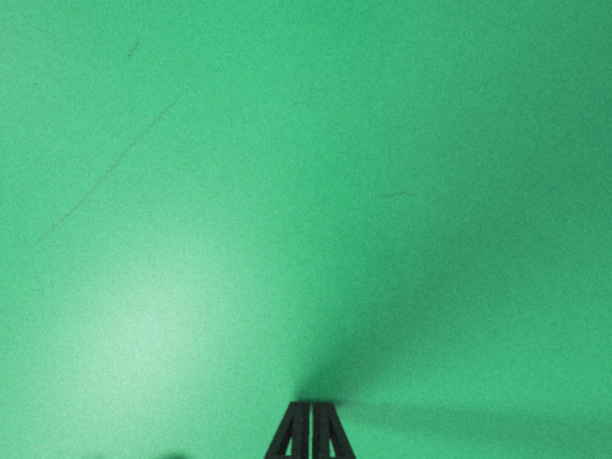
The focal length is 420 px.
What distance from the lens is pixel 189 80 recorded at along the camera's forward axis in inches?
3.02

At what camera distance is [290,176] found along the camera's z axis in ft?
0.275

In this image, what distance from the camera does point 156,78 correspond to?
7.7cm

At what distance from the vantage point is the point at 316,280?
9.4 centimetres

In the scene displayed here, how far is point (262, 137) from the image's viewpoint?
0.081m

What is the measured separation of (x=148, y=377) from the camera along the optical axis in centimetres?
11.1

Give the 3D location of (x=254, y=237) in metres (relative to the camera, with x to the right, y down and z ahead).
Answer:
(-0.011, 0.002, 0.090)

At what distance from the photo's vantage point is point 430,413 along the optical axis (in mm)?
111

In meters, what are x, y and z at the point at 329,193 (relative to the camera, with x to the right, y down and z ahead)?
(0.005, -0.007, 0.085)

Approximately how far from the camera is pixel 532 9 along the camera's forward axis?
0.225 ft

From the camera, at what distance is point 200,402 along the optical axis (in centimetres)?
11.4
